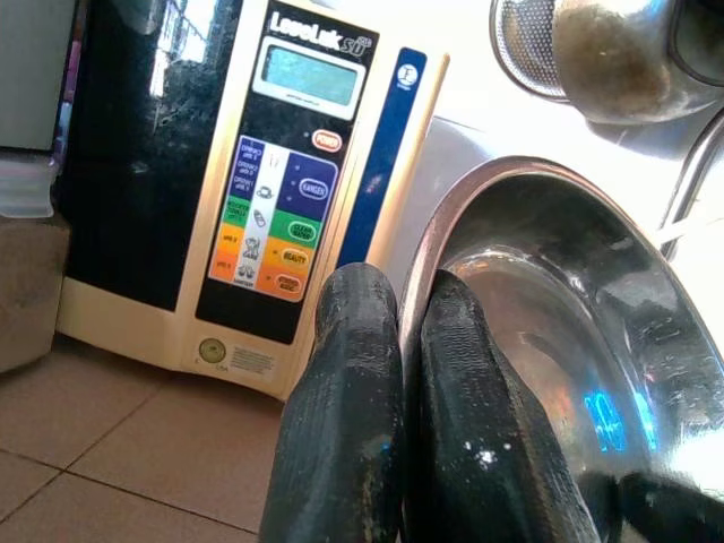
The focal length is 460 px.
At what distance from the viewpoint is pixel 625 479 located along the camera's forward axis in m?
0.173

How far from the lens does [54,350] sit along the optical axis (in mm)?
343

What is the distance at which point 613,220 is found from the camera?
0.566ft

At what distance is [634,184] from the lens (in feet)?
1.562

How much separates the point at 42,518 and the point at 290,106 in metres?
0.261

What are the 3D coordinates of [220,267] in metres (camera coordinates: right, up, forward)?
(-0.100, 0.003, 0.314)

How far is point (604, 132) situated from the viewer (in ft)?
1.509

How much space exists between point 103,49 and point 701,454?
38.7cm

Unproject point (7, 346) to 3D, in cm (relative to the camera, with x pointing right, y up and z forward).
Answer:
(-21.6, -4.5, 27.3)

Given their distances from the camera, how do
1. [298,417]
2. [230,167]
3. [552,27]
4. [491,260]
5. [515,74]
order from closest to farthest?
[298,417], [491,260], [230,167], [552,27], [515,74]

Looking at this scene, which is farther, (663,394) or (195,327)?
(195,327)

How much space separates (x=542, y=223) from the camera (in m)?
0.171

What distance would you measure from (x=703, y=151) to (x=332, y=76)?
1.202 ft

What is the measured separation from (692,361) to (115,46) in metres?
0.362

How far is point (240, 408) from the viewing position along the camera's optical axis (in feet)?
1.148

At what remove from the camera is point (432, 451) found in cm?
6.0

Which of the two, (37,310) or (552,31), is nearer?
(37,310)

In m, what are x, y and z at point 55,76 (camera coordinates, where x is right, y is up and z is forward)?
(-0.196, 0.125, 0.286)

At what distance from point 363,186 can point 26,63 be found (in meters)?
0.211

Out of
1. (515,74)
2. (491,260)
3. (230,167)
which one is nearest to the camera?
(491,260)

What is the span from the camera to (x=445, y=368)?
67mm

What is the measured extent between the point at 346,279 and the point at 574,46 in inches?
15.04
